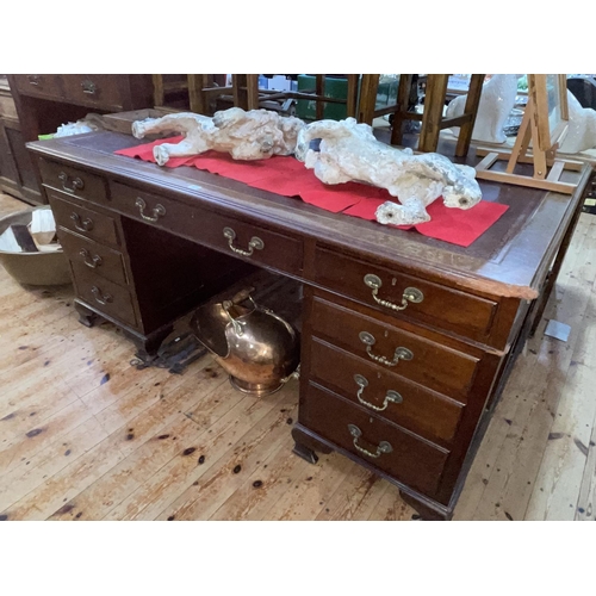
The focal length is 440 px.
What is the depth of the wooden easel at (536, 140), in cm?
117.2
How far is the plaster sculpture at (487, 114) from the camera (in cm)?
156.5
